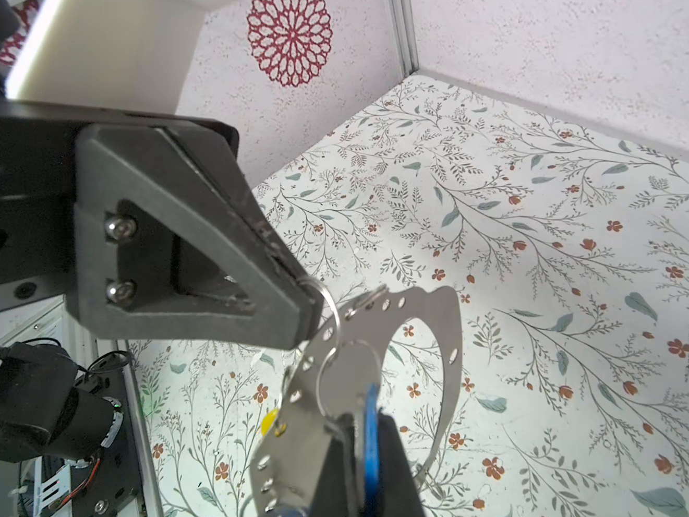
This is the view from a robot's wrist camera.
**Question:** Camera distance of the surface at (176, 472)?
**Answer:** 0.406 meters

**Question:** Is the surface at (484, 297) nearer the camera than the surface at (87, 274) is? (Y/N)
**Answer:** N

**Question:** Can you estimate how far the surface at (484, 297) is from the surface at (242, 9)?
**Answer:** 0.576 meters

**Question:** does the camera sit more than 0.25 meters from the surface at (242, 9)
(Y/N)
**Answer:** Y

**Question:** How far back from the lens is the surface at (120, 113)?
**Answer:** 0.122 meters

